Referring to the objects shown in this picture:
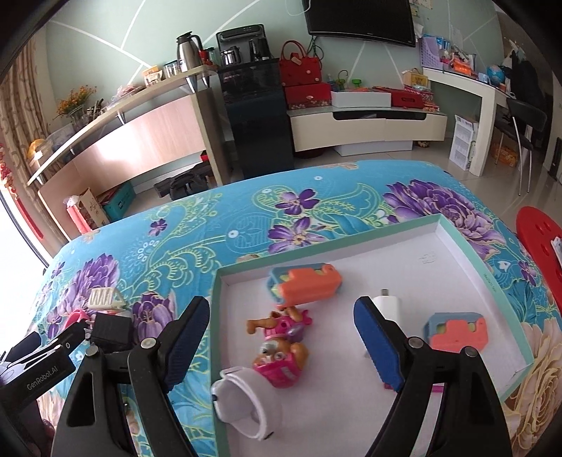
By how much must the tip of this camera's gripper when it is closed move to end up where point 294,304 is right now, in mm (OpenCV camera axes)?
(11, 18, 50)

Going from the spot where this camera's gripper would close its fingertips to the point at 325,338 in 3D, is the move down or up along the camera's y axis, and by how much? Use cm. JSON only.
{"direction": "down", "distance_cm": 5.2}

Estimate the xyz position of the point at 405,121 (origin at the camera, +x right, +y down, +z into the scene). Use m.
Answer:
(0.874, -0.836, 1.143)

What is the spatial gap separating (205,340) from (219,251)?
12.5cm

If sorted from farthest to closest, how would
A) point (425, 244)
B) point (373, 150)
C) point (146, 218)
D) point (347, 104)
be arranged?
point (373, 150)
point (347, 104)
point (146, 218)
point (425, 244)

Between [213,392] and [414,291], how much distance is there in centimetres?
21.1

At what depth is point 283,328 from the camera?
6.67 inches

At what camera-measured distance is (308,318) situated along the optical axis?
184 mm

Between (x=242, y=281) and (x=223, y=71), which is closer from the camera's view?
(x=242, y=281)

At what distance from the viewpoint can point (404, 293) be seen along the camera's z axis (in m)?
0.193

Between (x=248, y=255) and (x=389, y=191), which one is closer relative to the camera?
(x=248, y=255)

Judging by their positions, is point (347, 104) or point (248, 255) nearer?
point (248, 255)

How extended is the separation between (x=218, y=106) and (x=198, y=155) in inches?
15.45

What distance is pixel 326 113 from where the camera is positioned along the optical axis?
3.546 ft

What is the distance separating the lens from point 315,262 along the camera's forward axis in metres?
0.239

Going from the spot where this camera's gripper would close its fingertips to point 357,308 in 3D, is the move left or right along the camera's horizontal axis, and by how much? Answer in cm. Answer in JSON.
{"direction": "right", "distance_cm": 3.9}

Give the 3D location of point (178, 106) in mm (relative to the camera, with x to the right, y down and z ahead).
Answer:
(-617, -826, 1022)

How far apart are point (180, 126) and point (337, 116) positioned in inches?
38.63

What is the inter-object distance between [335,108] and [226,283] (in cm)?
134.0

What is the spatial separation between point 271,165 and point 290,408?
125.1cm

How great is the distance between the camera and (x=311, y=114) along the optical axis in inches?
42.40

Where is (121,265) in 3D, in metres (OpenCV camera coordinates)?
(-0.271, 0.041, 0.295)

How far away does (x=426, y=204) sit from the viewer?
276mm

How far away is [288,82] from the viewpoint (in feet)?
3.578

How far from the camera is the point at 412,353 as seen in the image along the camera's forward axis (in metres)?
0.062

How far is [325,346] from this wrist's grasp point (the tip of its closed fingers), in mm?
83

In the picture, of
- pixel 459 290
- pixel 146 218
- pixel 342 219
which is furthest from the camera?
pixel 146 218
